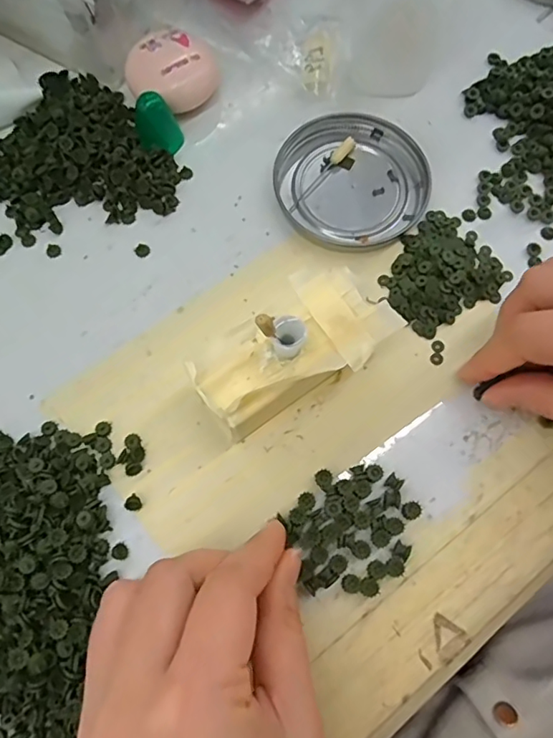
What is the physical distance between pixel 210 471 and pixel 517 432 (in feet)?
0.462

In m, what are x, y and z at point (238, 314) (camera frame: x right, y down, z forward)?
(-0.019, -0.027, 0.261)

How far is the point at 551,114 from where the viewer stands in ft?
0.933

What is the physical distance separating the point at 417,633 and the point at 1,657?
0.165 metres

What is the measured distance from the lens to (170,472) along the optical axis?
0.782 feet

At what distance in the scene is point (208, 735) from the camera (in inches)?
5.40

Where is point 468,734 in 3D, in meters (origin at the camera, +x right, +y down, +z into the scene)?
(0.095, 0.181, 0.264)

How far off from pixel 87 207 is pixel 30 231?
0.103 ft

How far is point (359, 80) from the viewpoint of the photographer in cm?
29.6

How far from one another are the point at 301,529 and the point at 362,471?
0.037 m

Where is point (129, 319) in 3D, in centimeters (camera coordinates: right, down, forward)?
(-7.2, -2.4, 26.1)

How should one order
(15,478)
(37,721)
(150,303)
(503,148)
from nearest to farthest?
(37,721), (15,478), (150,303), (503,148)

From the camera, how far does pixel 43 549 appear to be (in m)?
0.216

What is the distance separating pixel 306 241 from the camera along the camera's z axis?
0.273 meters

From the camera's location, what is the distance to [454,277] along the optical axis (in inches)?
10.20

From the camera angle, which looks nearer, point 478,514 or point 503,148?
point 478,514

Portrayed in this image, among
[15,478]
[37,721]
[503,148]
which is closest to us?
[37,721]

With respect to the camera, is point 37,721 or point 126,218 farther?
point 126,218

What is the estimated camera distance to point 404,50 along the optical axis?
27.6 cm

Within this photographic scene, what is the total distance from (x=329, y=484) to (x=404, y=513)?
0.034 m

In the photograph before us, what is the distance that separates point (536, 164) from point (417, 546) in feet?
0.683

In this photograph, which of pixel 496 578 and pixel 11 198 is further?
pixel 11 198

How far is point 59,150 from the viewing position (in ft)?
0.901
